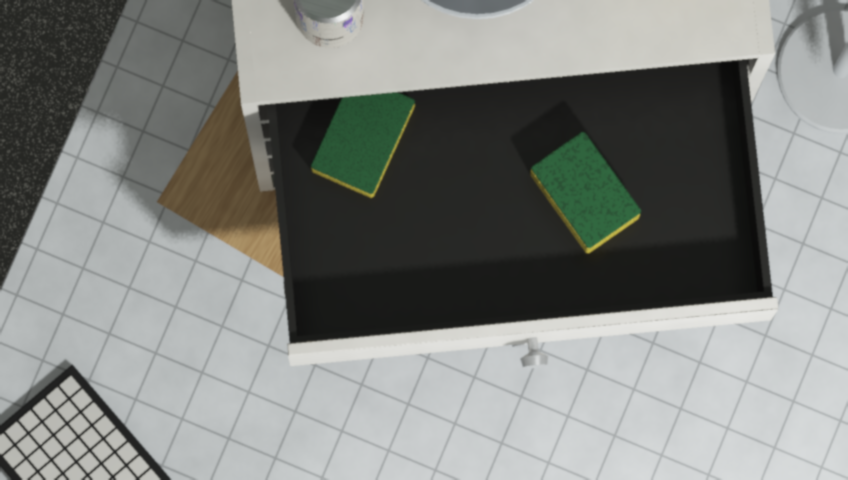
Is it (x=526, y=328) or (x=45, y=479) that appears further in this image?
(x=45, y=479)

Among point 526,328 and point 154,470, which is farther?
point 154,470

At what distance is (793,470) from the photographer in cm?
418.1

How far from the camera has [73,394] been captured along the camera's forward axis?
4175 millimetres

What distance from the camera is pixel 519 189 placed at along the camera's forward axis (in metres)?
3.81

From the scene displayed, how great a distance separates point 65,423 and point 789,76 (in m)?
0.87

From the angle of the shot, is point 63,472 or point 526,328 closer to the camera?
point 526,328

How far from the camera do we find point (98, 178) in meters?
4.22

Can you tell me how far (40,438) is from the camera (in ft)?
13.66

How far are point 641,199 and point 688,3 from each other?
204 millimetres

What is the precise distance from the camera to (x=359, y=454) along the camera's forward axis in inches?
164.59

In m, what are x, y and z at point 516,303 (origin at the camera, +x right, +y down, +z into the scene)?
(0.090, 0.062, 3.792)

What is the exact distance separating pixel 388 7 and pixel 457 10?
0.08m

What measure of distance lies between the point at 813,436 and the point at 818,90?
1.239ft

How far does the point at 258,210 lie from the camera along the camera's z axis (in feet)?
13.85

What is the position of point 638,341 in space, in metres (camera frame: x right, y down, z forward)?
(0.232, 0.110, 4.201)

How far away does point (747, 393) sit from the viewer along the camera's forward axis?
4.19 metres

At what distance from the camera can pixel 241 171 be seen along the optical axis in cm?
422.7

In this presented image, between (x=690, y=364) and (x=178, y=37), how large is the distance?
66.3cm

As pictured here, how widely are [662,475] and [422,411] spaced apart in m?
0.27

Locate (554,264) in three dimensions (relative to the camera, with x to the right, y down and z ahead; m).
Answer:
(0.128, 0.024, 3.798)
